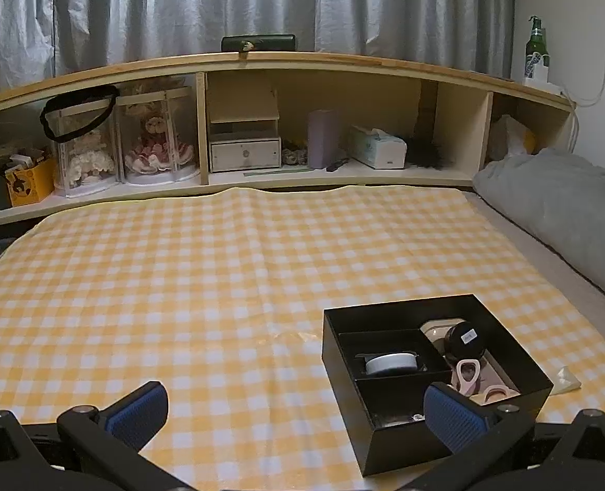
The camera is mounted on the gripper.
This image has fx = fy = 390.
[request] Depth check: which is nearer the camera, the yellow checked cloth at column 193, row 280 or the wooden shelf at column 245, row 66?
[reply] The yellow checked cloth is closest.
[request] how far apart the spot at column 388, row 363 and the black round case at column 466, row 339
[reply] Estimated: 11.3 cm.
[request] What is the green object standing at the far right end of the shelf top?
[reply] It is a green bottle.
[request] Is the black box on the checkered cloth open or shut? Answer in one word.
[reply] Open
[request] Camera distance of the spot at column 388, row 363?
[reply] 35.0 cm.
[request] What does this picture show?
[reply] A robot's grippers face a bed or table covered in a yellow and white checkered cloth, with a black compartment box on it and a wooden shelf of dolls and household items behind.
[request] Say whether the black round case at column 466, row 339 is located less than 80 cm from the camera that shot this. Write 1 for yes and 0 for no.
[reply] 1
